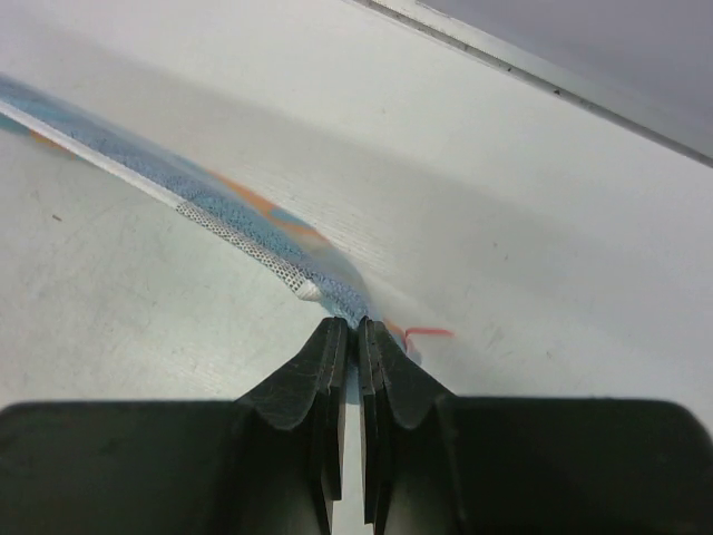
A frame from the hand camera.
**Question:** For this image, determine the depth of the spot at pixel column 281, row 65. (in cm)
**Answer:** I'd say 46.7 centimeters.

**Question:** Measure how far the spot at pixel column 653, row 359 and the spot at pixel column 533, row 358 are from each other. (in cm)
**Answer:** Straight line: 11.7 centimeters.

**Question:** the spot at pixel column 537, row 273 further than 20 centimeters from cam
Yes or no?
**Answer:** yes

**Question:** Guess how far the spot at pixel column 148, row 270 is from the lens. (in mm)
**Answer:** I'd say 459 millimeters.

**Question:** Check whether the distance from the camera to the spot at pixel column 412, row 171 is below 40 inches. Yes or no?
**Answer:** yes

